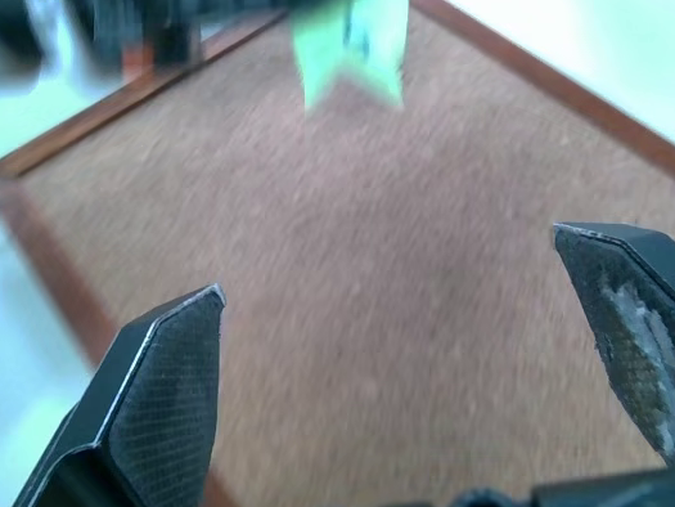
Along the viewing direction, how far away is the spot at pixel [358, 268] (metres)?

Estimated at 0.251m.

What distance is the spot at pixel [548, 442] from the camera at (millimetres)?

The camera is 207mm from the spot at pixel [548, 442].

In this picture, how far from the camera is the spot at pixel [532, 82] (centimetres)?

Depth: 30.7cm.

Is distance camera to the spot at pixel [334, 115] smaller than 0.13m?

no

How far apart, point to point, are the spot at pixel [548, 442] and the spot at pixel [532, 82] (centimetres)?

Just about 21.1cm.

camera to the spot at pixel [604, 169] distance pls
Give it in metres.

0.272m.

